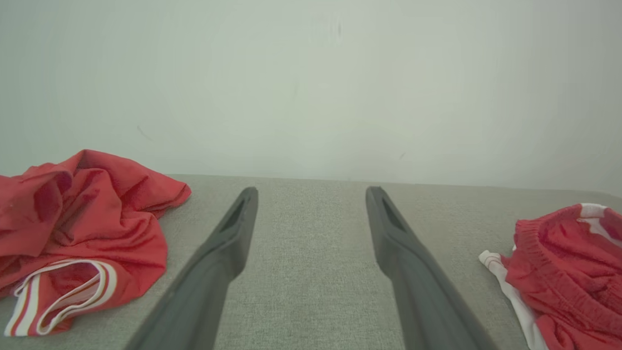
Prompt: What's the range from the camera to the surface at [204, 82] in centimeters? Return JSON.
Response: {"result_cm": 52.4}

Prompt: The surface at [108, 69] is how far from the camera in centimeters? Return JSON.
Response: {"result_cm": 50.1}

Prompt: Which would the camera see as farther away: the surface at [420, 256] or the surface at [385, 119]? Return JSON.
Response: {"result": "surface at [385, 119]"}

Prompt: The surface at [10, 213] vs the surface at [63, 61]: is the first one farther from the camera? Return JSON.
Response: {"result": false}

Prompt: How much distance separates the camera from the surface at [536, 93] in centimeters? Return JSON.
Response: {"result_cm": 58.6}

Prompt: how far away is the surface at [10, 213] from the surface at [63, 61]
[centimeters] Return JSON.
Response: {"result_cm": 49.8}

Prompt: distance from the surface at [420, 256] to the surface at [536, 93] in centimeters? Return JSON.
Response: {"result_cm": 72.3}

